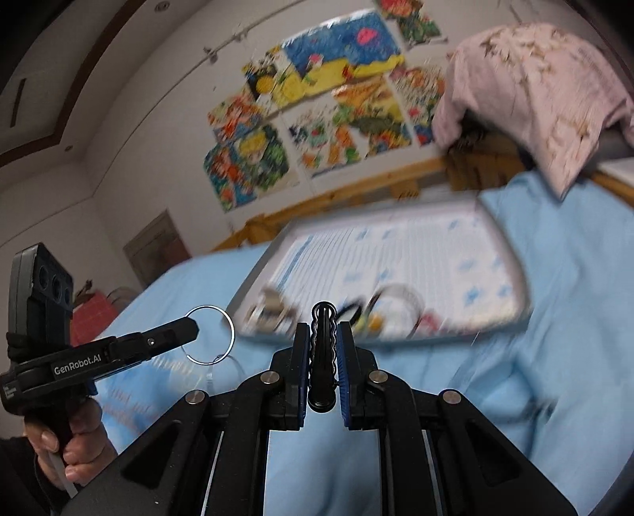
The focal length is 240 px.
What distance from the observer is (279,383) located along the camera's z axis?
0.073 meters

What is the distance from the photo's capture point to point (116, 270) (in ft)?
6.065

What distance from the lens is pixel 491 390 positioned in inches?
4.65

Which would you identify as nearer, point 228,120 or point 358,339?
point 358,339

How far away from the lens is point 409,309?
0.240 m

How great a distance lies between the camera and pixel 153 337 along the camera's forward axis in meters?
0.132

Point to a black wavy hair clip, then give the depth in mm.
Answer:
(323,357), 105 mm

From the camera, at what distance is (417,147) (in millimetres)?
931

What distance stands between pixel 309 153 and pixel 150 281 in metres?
1.838

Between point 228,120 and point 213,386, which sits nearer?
point 213,386

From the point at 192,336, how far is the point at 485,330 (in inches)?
8.74

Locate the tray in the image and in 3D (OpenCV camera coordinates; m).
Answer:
(511, 254), at (0.209, -0.015, 0.205)

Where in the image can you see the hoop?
(231, 334)

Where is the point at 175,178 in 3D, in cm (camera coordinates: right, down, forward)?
(-92.8, -58.1, 130.9)

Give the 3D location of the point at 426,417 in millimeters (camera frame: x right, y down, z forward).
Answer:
(34, 46, 61)

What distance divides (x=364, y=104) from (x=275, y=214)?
0.691 meters

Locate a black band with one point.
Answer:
[352,306]

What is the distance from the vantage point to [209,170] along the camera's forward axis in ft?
4.032

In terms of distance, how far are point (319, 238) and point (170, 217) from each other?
58.93 inches

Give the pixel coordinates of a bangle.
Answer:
(396, 294)

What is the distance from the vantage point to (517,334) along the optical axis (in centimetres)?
13.4

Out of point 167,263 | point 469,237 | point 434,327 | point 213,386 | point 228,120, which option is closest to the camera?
point 434,327
